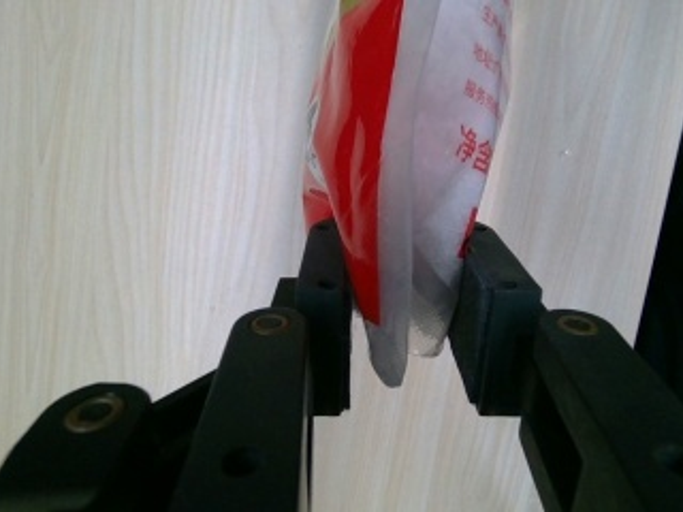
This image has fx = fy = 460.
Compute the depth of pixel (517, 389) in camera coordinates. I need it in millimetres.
84

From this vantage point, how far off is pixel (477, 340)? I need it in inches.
3.3

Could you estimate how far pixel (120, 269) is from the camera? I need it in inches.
13.8

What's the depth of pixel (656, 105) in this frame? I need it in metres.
0.266

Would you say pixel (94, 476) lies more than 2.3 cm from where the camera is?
yes

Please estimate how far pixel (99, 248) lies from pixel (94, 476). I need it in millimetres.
338

